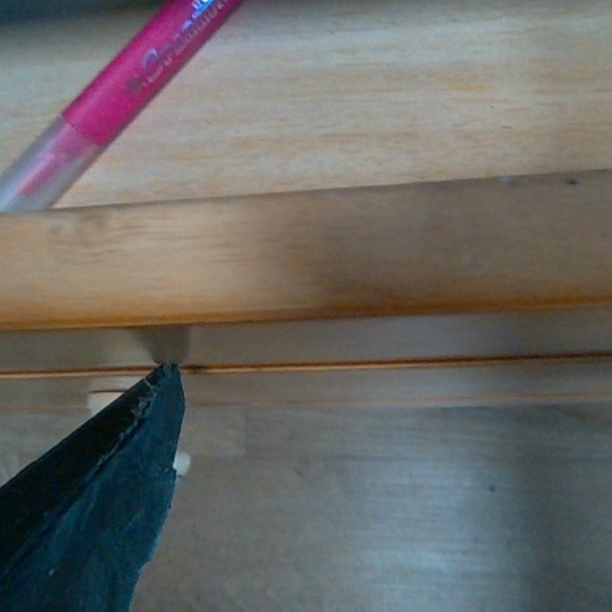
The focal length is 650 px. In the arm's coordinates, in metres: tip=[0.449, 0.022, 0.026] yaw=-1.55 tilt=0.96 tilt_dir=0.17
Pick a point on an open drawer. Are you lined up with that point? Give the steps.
Open drawer: pixel (347, 259)
Where the gripper would land, going straight down: (430, 376)
Gap right in the picture ≈ -0.006 m
Gap up in the picture ≈ 0.006 m
Picture right, in the arm's axes = (cos(yaw), sin(yaw)) = (cos(-1.55), sin(-1.55)) = (0.021, -1.000)
Picture up, in the arm's axes = (-sin(yaw), cos(yaw)) = (1.000, 0.021)
Move = gap right * picture right + gap up * picture up = -0.006 * (0.021, -1.000) + 0.006 * (1.000, 0.021) = (0.006, 0.006) m
New position = tip + move = (0.449, 0.022) + (0.006, 0.006) = (0.455, 0.028) m
Length of the move = sqrt(0.006^2 + 0.006^2) = 0.008 m
Lined up (within 0.02 m)? 0.008 < 0.02, so yes
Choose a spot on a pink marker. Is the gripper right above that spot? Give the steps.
Pink marker: pixel (147, 62)
Where the gripper would land, going straight down: (430, 376)
Gap right in the picture ≈ -0.090 m
Gap up in the picture ≈ 0.106 m
Picture right, in the arm's axes = (cos(yaw), sin(yaw)) = (cos(-1.55), sin(-1.55)) = (0.021, -1.000)
Picture up, in the arm's axes = (-sin(yaw), cos(yaw)) = (1.000, 0.021)
Move = gap right * picture right + gap up * picture up = -0.090 * (0.021, -1.000) + 0.106 * (1.000, 0.021) = (0.104, 0.092) m
New position = tip + move = (0.449, 0.022) + (0.104, 0.092) = (0.553, 0.114) m
Length of the move = sqrt(0.104^2 + 0.092^2) = 0.139 m
Lined up (within 0.02 m)? 0.139 >= 0.02, so no
